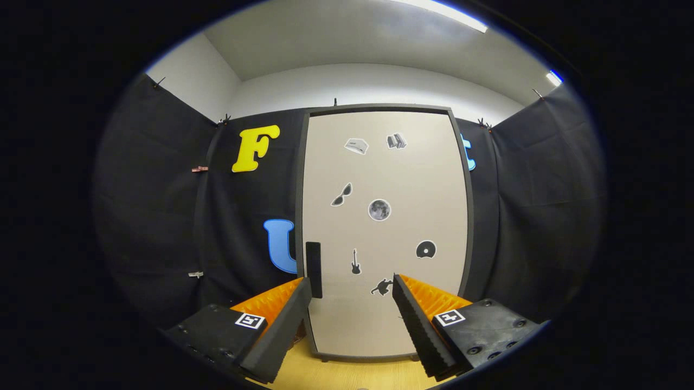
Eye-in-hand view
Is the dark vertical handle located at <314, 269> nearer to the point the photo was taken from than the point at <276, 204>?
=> Yes
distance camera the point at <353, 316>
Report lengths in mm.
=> 321
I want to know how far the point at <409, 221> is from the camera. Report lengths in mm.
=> 333
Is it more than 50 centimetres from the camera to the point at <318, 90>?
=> Yes
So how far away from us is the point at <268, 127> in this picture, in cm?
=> 94.1
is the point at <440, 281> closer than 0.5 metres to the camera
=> Yes
